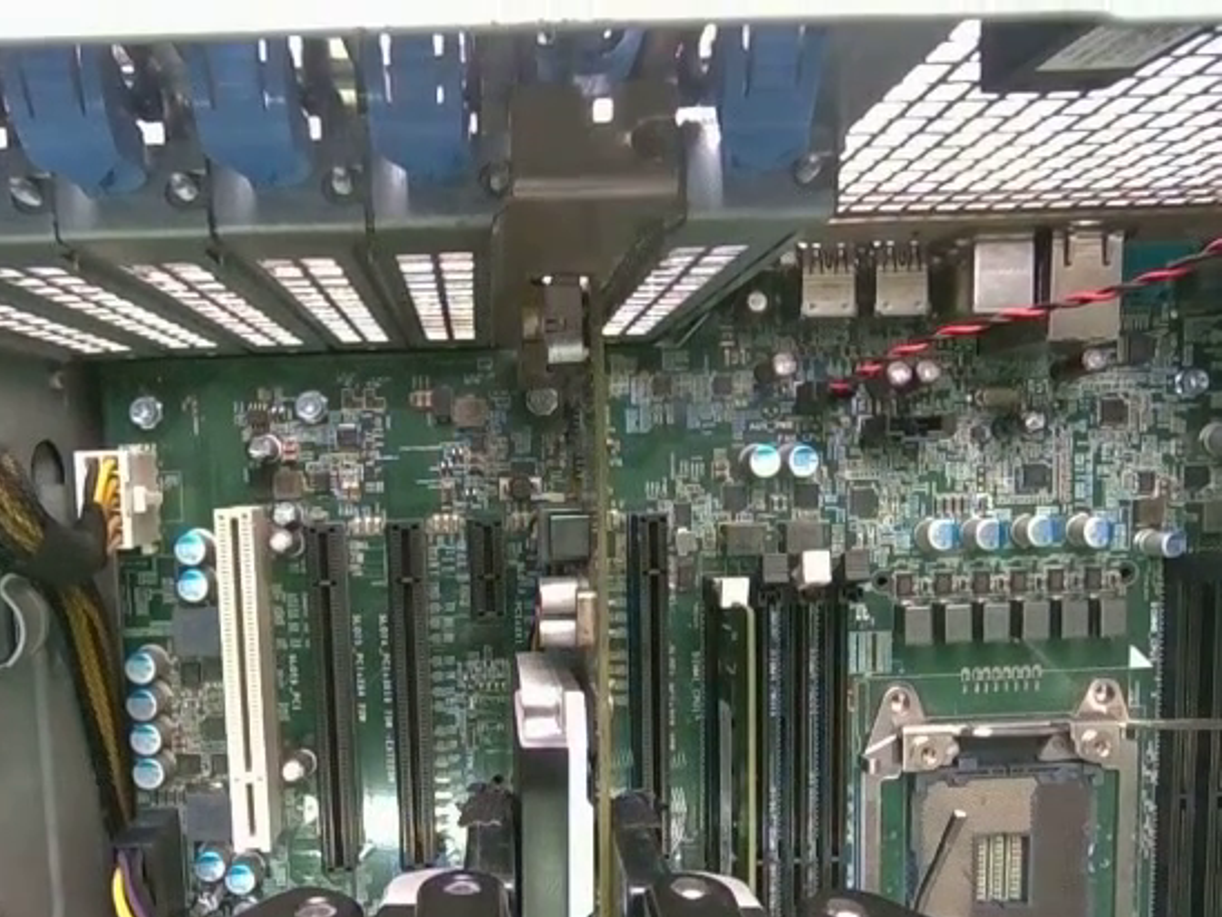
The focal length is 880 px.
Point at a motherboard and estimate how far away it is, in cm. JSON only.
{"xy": [888, 645], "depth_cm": 23.2}
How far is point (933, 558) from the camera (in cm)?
23.0
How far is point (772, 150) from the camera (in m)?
0.11
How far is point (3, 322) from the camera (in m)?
0.16
